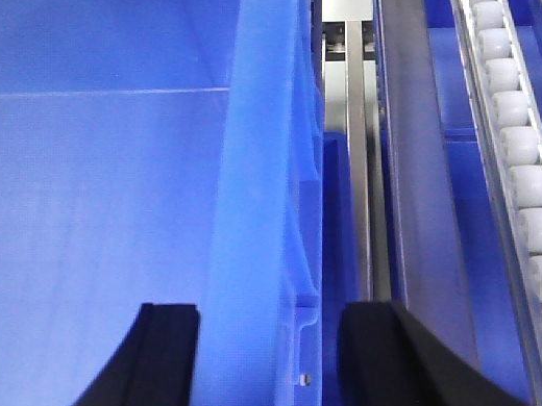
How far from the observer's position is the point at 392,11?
415 mm

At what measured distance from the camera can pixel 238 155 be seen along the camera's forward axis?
128 mm

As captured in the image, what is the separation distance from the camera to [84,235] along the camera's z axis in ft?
0.951

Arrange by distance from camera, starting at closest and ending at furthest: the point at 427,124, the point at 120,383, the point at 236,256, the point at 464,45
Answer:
the point at 120,383 → the point at 236,256 → the point at 427,124 → the point at 464,45

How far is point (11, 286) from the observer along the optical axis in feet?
0.950

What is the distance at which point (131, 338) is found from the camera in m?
0.096

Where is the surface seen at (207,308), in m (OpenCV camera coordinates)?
(-0.013, 0.022, 0.108)

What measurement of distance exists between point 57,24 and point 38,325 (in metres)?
0.158

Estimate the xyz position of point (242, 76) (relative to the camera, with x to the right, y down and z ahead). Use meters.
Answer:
(-0.008, -0.035, 0.143)

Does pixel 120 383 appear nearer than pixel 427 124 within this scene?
Yes

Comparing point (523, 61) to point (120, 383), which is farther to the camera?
point (523, 61)

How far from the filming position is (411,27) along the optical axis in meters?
0.406

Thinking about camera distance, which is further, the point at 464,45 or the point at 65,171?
the point at 464,45

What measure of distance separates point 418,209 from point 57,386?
22.8cm

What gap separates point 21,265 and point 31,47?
12.3 centimetres

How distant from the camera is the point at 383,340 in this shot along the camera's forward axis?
0.319 ft

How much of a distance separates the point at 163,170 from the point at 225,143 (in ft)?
0.594

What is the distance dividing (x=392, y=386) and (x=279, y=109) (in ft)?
0.252

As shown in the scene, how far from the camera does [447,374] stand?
8.4 cm

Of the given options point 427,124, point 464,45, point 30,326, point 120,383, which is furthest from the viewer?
point 464,45

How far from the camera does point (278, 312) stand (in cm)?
11.4

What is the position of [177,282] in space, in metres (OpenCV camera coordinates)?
(-0.052, 0.044, 0.288)

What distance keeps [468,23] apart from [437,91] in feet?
0.432
